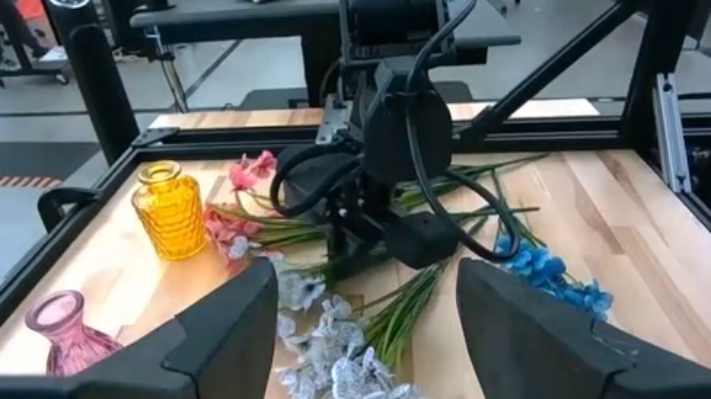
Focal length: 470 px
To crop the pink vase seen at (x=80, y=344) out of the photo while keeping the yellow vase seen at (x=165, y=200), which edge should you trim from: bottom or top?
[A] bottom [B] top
[A] bottom
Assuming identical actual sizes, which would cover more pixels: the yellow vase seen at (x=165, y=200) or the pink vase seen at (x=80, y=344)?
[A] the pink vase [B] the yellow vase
[A] the pink vase
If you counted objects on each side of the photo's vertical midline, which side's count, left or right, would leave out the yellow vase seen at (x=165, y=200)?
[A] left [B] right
[B] right
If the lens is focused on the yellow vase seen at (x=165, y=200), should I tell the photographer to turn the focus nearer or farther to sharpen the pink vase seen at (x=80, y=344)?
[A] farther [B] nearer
[B] nearer
